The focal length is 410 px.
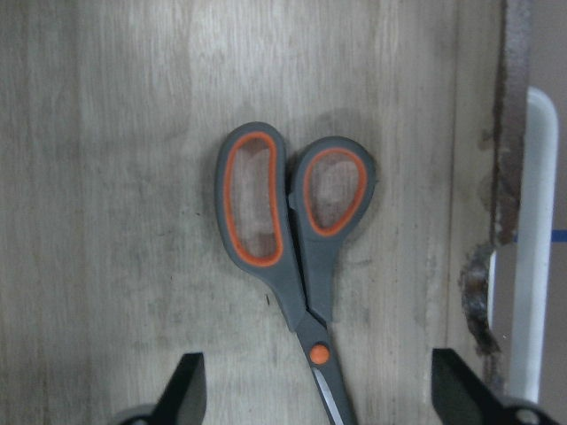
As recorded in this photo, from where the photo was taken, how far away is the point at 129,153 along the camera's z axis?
0.641ft

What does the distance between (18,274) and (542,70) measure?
36.5 centimetres

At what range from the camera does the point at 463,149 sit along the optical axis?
16.2 centimetres

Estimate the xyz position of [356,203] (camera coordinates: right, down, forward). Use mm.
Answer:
(35, -5, 200)

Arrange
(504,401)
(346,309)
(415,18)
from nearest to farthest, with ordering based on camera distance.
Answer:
(504,401), (415,18), (346,309)

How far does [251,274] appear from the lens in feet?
0.655

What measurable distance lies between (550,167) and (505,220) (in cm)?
5.1

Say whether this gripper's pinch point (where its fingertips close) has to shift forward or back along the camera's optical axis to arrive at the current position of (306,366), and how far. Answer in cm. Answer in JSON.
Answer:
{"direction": "forward", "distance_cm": 5.7}

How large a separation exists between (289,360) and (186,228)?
0.088 meters

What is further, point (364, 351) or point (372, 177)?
point (364, 351)

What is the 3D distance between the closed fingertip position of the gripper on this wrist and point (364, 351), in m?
0.069

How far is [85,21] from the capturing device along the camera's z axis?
18.6 cm

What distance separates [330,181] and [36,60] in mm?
148

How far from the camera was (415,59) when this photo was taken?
0.192 m

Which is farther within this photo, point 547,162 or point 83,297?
point 83,297

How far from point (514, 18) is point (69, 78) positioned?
0.600 ft

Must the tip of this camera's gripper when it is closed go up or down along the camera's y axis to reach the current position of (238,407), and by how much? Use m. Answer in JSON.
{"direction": "down", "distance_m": 0.045}

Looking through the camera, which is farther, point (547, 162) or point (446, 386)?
point (547, 162)

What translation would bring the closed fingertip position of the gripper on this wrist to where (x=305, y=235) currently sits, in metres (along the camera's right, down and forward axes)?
(-0.002, -0.048, 0.037)

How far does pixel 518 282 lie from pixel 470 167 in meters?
0.070

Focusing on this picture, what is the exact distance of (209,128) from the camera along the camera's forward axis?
0.647ft

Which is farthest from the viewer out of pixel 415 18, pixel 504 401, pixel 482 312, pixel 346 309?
pixel 346 309

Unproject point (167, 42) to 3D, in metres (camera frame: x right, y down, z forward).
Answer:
(-0.054, -0.080, 0.190)

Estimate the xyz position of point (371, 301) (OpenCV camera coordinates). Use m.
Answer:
(0.046, 0.046, 0.217)

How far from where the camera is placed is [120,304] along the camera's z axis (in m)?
0.205

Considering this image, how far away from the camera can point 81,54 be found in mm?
188

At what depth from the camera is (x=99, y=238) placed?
0.654 ft
